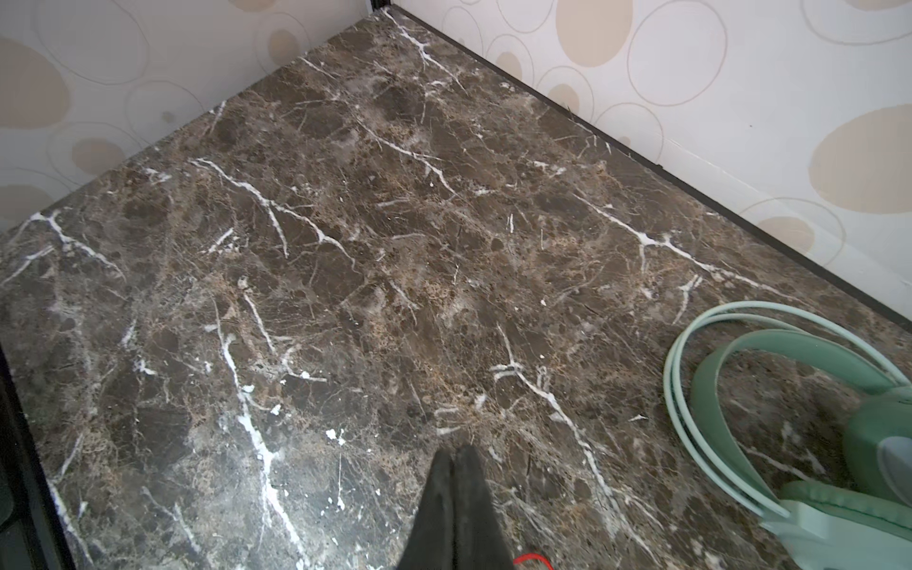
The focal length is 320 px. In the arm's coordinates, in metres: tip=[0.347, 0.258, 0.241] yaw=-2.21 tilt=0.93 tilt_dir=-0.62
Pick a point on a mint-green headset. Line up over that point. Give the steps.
Mint-green headset: pixel (828, 531)
Spot straight below the gripper: (459, 455)
Offset right in the picture: about 0.248 m
Offset up in the picture: about -0.044 m
Picture right, in the arm's axes = (cos(yaw), sin(yaw)) = (cos(-2.21), sin(-2.21)) = (-0.597, -0.803)
Picture up, in the arm's axes = (-sin(yaw), cos(yaw)) = (0.803, -0.597)
Move = offset right * picture right + offset up * picture up = 0.248 * (-0.597, -0.803) + (-0.044) * (0.803, -0.597) = (-0.183, -0.173) m
New position = tip + move = (0.347, 0.258) + (-0.183, -0.173) = (0.164, 0.085) m
Distance to move = sqrt((-0.183)^2 + (-0.173)^2) = 0.252 m
Lined up to begin with (within 0.02 m)? 0.252 >= 0.02, so no
